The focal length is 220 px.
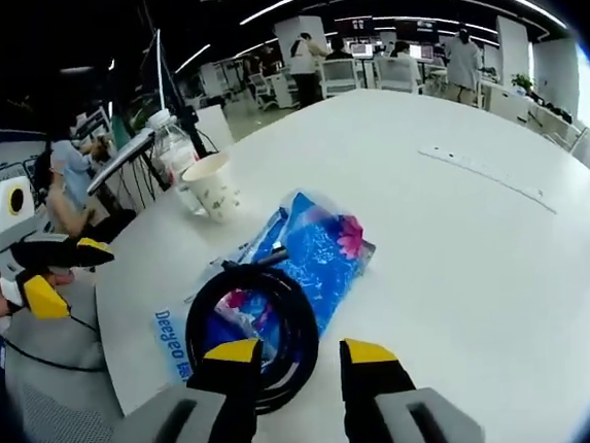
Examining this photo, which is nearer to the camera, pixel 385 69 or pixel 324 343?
pixel 324 343

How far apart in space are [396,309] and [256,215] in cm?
20.9

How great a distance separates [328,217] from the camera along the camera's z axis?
0.193 meters

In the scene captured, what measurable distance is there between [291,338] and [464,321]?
0.145 metres

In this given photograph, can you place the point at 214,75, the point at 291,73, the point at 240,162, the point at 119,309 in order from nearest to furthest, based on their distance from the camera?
1. the point at 119,309
2. the point at 240,162
3. the point at 291,73
4. the point at 214,75

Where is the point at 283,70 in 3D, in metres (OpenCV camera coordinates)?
(-0.194, -2.619, 3.100)

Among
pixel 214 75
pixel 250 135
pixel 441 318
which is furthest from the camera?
pixel 214 75

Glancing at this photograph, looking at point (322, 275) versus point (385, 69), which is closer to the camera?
point (322, 275)

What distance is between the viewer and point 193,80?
4.075 m

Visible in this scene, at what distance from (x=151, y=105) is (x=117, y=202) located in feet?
4.341

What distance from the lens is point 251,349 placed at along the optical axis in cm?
8.7

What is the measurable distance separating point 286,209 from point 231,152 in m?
0.358

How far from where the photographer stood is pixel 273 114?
3.601 metres

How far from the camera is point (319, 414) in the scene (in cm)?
10.8

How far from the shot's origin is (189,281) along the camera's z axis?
232 mm

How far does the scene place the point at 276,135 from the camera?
52.6cm

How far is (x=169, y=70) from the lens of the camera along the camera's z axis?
0.428 meters

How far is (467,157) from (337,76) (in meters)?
2.590

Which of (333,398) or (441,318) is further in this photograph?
(441,318)

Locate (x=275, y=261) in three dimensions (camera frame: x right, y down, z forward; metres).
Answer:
(-0.015, 0.030, 0.163)

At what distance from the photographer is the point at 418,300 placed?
0.156 m

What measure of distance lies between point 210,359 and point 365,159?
13.75 inches

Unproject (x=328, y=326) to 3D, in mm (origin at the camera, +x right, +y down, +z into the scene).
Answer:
(28, 85, 161)
